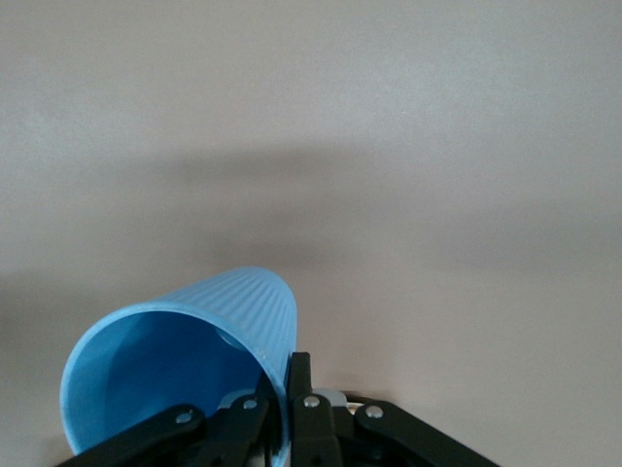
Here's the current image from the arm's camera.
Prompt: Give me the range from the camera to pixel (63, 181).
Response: Its depth is about 42.8 centimetres.

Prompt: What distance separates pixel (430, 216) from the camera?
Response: Its depth is about 40.4 centimetres.

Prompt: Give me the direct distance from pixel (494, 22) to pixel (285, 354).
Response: Just about 36.6 centimetres.

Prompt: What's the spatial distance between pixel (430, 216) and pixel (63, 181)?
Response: 41.5 centimetres

